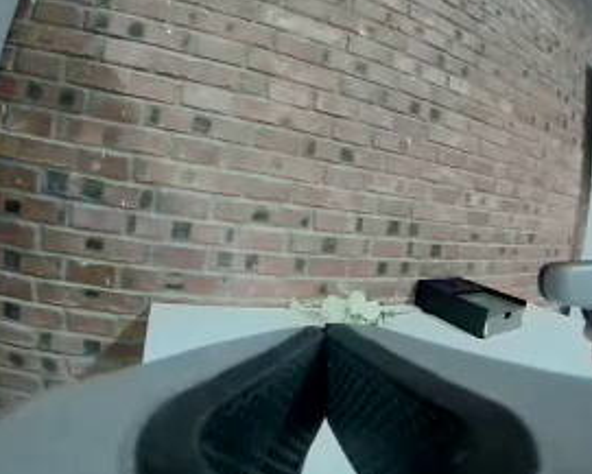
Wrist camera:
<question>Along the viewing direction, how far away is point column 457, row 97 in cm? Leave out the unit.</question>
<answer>91.4</answer>
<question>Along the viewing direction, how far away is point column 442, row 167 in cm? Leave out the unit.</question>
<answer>94.0</answer>
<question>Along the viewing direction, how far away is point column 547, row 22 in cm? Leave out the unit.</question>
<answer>103.0</answer>
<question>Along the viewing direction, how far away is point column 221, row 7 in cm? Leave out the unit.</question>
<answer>63.5</answer>
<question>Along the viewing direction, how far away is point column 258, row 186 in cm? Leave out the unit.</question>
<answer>76.2</answer>
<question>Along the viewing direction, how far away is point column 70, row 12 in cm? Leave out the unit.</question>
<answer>53.3</answer>
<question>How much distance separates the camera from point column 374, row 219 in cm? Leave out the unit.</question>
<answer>89.1</answer>
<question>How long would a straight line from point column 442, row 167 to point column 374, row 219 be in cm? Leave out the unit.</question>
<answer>29.2</answer>
